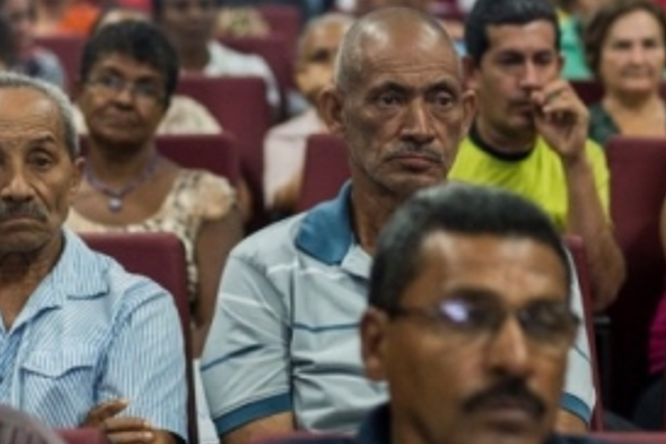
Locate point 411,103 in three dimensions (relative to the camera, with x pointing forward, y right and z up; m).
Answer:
(2.81, 0.11, 0.16)

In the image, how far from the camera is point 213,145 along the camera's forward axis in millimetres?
4225

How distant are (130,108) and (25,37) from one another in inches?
72.1

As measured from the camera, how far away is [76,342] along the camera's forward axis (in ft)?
8.59

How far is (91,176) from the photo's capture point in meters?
4.05

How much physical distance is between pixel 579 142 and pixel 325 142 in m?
0.57

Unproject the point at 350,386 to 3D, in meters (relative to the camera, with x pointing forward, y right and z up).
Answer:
(2.57, 0.02, -0.21)

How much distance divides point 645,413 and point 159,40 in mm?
1367

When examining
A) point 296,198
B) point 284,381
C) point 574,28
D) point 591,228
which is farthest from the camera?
point 574,28

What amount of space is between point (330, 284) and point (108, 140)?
155cm

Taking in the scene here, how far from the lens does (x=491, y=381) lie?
1757mm

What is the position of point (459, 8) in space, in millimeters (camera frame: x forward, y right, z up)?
(9326, 584, 984)

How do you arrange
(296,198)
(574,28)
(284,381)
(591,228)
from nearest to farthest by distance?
1. (284,381)
2. (591,228)
3. (296,198)
4. (574,28)

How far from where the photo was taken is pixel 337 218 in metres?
2.68

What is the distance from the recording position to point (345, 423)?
2571 millimetres

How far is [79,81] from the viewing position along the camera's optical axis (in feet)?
14.1

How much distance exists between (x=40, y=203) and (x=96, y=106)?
1.36 meters

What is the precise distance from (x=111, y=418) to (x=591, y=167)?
156 centimetres

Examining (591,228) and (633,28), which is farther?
(633,28)

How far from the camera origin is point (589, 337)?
2.79 meters

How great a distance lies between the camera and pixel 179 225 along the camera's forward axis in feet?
12.8

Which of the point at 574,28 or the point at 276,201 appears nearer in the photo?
the point at 276,201

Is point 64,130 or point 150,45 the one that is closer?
point 64,130
